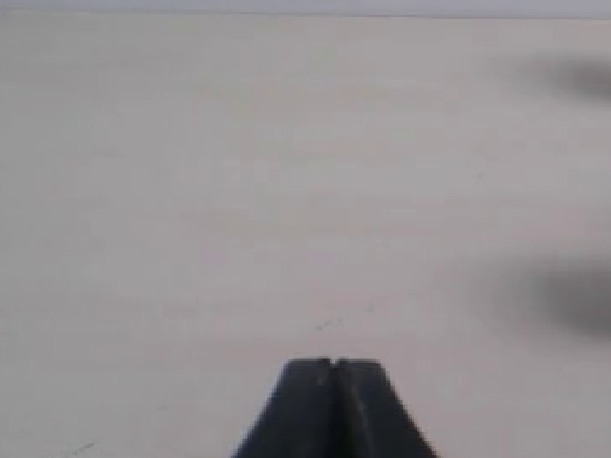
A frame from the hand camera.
The camera sees point column 220, row 326 at a depth of 0.383 m.
In this image, the depth of point column 135, row 128 is roughly 0.525 m.
Along the camera's viewing axis, point column 545, row 116 is 0.531 m out.
Point column 494, row 300 and point column 55, row 118 differ in depth, and the closer of them is point column 494, row 300.
Going straight from point column 97, row 382 to point column 545, row 116 covers 0.326 m.
